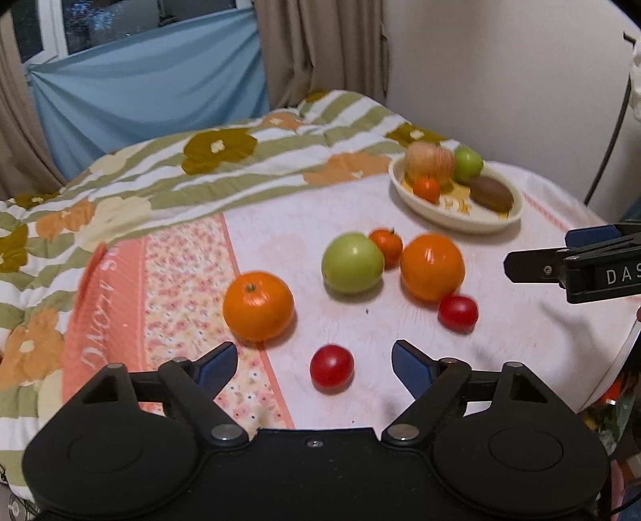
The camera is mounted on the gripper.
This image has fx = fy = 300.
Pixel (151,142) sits 93 centimeters from the camera.
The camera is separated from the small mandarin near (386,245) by 28 centimeters.
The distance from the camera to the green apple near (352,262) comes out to 25 centimeters.
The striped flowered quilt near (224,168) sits 82 centimeters from the camera.
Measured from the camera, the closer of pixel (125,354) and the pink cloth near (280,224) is pixel (125,354).
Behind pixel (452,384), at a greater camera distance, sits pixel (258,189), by 64 centimeters.
